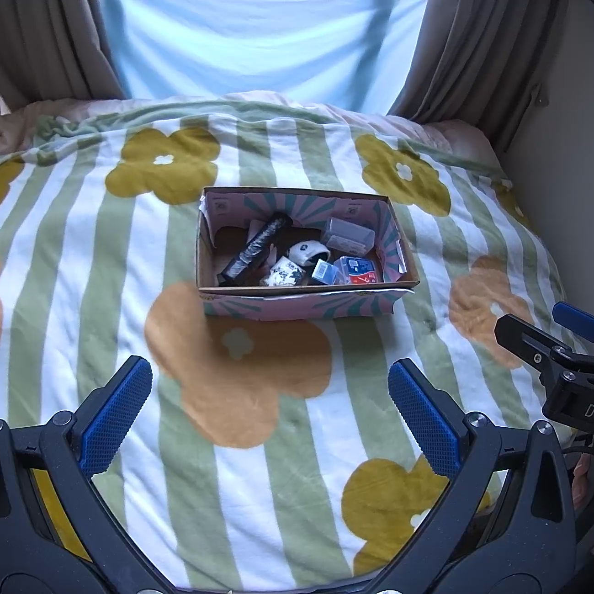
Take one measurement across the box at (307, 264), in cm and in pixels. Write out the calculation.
Physical span ≈ 20.6 cm
Endpoints: (307, 189), (307, 318)
Apparent span = 318 − 189 = 129 px
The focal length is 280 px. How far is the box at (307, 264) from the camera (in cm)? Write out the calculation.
Distance = focal length × physical span ÷ apparent span = 280 × 20.6 ÷ 129 = 44.7 cm
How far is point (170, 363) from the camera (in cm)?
37.0
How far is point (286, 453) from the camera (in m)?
0.33
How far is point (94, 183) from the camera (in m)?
0.49
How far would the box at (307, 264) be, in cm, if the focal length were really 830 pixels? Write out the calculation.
Distance = focal length × physical span ÷ apparent span = 830 × 20.6 ÷ 129 = 132.5 cm
